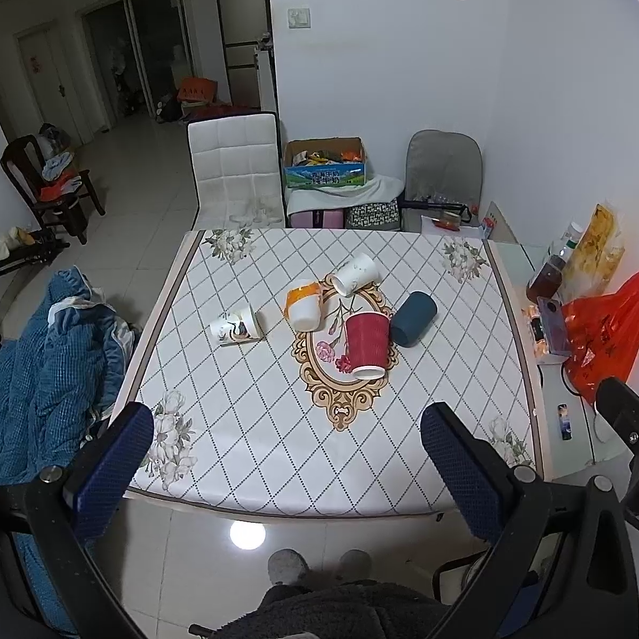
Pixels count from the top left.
For a person standing opposite the camera and facing it, which side of the red cup located at (367, 329) is the white cup located at (236, 327) on from their point of view, right or left?
Answer:
Right.
If this shot were displayed unmirrored, unlike a selfie preview, is the red cup located at (367, 329) on the right or left of the white cup located at (236, 327)?
Answer:
Right.
